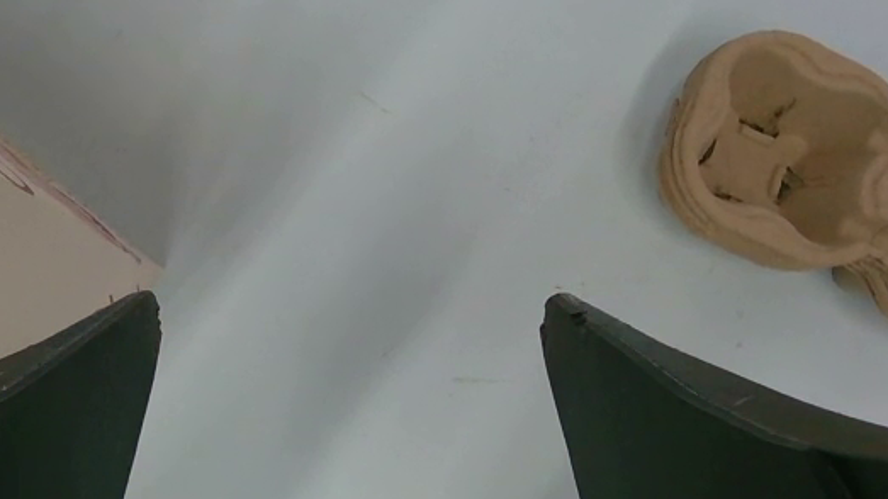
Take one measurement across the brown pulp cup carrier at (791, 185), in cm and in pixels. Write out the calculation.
True size ≈ 10.8 cm
Endpoints: (760, 264), (844, 56)
Size in pixels = √((844 - 760)² + (264 - 56)²) = 224 px
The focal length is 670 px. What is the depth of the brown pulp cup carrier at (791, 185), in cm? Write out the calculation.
Depth = focal length × true size / size in pixels = 670 × 10.8 / 224 = 32.3 cm
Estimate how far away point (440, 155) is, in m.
0.362
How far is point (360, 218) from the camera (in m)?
0.355
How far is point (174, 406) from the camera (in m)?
0.336
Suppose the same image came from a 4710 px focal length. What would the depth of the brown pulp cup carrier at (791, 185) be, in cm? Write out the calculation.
Depth = focal length × true size / size in pixels = 4710 × 10.8 / 224 = 227.1 cm
